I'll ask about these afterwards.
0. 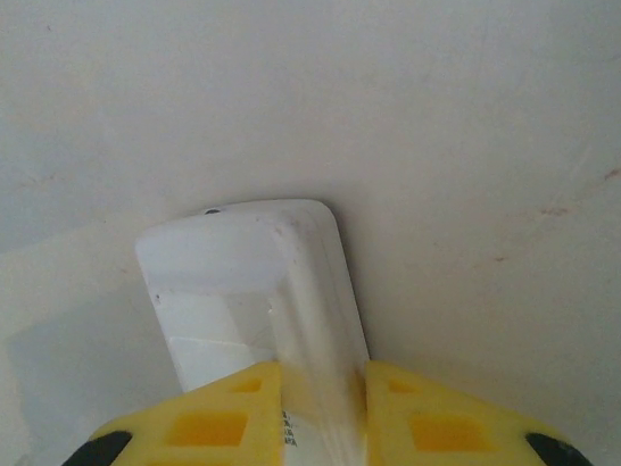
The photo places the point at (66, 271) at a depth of 16 centimetres.
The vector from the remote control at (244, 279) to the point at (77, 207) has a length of 9 centimetres.
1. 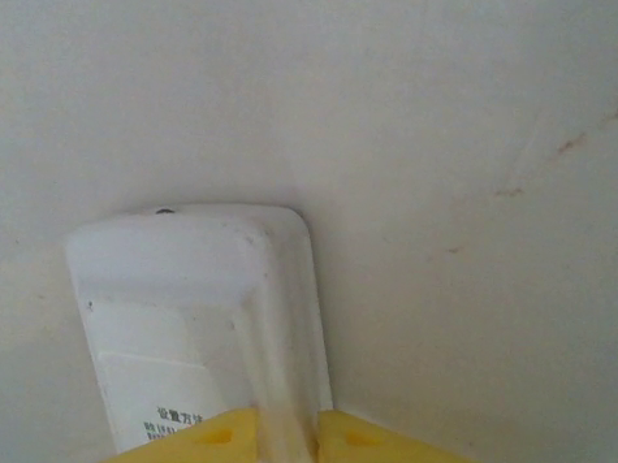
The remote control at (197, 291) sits 8 centimetres from the camera.
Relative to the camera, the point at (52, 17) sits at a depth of 11 centimetres.
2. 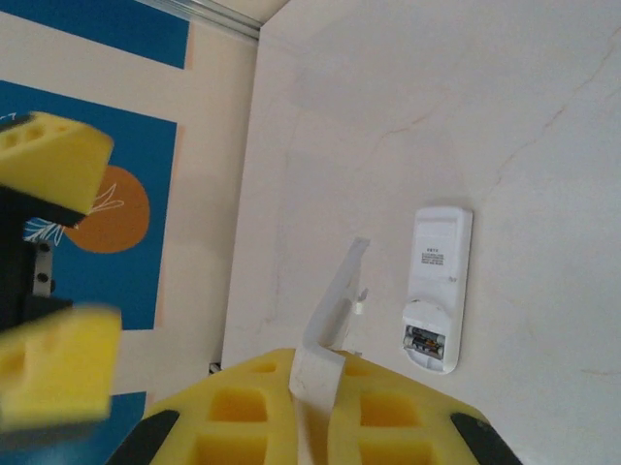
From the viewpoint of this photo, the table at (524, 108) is 30 centimetres away.
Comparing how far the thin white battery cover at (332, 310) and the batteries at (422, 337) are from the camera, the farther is the batteries.
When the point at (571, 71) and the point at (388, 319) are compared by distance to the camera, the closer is the point at (571, 71).
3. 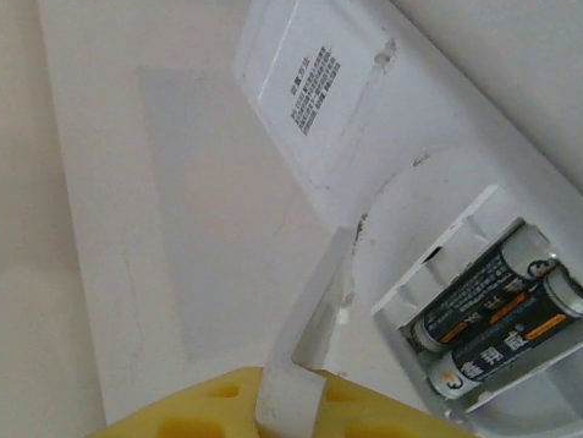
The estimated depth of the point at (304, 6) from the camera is 13 centimetres.
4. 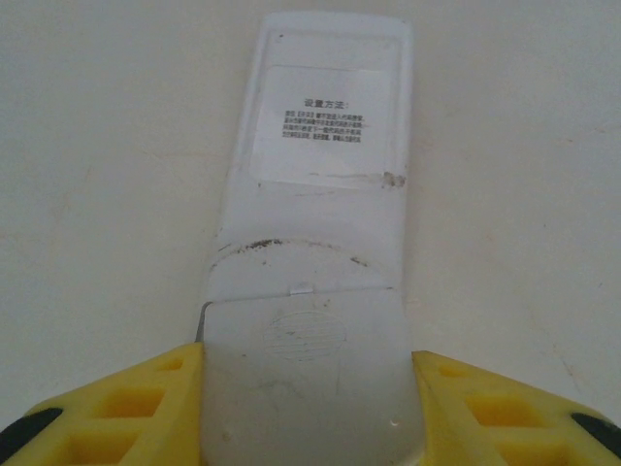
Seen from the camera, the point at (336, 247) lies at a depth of 10 centimetres.
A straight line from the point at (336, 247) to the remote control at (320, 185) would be 2 centimetres long.
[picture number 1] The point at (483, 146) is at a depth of 7 centimetres.
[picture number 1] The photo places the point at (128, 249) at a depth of 9 centimetres.
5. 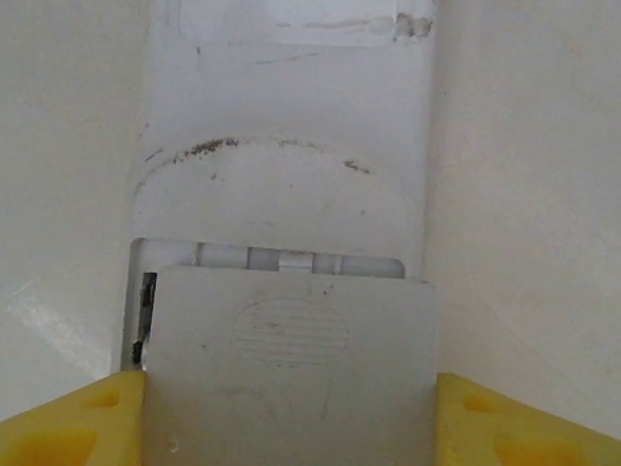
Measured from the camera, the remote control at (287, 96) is 9 centimetres away.
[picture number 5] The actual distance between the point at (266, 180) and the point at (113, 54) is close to 5 centimetres.
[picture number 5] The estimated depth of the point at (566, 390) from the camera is 11 centimetres.
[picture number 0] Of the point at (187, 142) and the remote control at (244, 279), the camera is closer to the remote control at (244, 279).
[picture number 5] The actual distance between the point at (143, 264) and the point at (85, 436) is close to 3 centimetres.
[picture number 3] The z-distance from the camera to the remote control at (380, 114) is 11 centimetres.
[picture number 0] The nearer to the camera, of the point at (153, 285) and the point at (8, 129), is the point at (153, 285).
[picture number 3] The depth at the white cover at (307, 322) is 8 centimetres.
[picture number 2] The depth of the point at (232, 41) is 82 centimetres.
